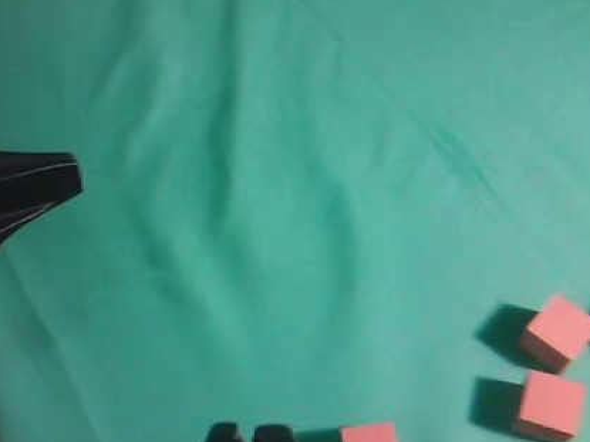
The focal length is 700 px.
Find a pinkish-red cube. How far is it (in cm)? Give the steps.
Pixel: (549, 418)
Endpoints: (542, 440), (560, 377)
Apparent span = √((560 - 542)² + (440 - 377)²) = 66 px
True span ≈ 3.8 cm
Distance = focal length · true span / apparent span = 700 · 3.8 / 66 = 40.3 cm
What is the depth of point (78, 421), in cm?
45.6
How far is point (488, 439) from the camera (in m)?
0.413
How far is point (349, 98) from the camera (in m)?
0.537
